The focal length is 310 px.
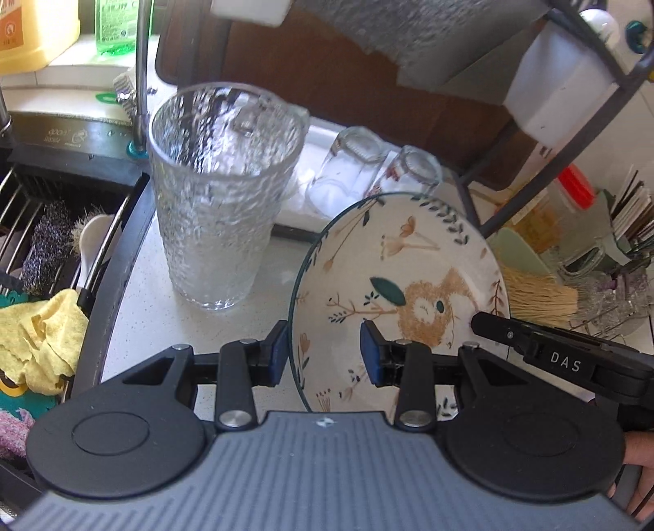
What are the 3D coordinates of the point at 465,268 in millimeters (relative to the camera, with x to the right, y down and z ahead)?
(107, 8, 219)

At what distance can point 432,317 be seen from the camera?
0.214 m

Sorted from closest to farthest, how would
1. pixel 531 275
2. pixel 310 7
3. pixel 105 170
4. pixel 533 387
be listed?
pixel 533 387
pixel 310 7
pixel 105 170
pixel 531 275

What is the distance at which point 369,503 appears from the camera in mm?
37

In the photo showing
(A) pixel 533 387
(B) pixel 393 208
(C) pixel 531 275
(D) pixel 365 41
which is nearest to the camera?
(A) pixel 533 387

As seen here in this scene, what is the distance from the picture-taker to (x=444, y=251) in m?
0.219

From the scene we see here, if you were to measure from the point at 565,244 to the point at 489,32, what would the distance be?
1.393ft

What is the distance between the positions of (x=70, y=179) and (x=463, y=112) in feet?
1.415

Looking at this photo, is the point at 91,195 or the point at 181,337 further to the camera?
the point at 91,195

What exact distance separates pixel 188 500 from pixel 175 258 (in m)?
0.167

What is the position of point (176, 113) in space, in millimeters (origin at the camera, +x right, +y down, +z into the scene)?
(-79, -76, 135)

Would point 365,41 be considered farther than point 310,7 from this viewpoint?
Yes

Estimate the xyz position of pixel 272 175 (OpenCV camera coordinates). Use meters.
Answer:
(-0.023, -0.035, 0.127)

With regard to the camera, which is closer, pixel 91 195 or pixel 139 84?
pixel 139 84

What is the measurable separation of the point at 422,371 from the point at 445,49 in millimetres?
179

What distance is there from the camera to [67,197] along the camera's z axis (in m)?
0.264

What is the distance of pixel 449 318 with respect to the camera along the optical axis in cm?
21.4

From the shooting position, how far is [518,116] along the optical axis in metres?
0.187

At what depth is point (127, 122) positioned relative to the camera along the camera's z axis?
11.74 inches

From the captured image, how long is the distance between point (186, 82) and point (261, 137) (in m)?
0.060

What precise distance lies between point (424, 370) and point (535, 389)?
0.111 feet

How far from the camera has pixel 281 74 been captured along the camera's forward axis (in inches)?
9.12

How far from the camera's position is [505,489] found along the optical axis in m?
0.035
